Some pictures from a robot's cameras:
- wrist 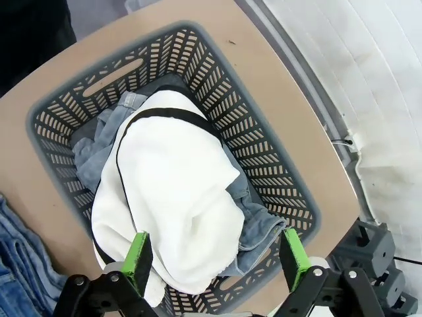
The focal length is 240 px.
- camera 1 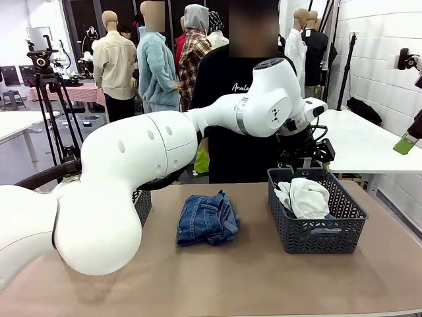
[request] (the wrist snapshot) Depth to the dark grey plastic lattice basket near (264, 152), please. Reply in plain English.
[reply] The dark grey plastic lattice basket near (264, 152) sits 293 mm from the camera.
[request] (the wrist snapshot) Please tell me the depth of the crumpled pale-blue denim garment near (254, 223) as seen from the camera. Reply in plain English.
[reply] From where the picture was taken, the crumpled pale-blue denim garment near (254, 223) is about 335 mm away.
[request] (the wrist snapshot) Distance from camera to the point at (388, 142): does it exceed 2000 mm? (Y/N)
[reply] N
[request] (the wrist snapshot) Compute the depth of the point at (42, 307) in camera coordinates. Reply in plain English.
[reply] From where the picture was taken, the point at (42, 307) is about 240 mm away.
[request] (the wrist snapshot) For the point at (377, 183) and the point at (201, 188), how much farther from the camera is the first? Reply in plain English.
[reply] Relative to the camera, the point at (377, 183) is deeper than the point at (201, 188) by 1226 mm.
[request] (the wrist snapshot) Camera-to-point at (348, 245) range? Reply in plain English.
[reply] The point at (348, 245) sits 1313 mm from the camera.
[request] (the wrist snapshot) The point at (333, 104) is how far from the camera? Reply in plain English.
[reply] From the lens, the point at (333, 104) is about 1480 mm away.
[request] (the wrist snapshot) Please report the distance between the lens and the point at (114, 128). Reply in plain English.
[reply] The camera sees the point at (114, 128) at a depth of 280 mm.
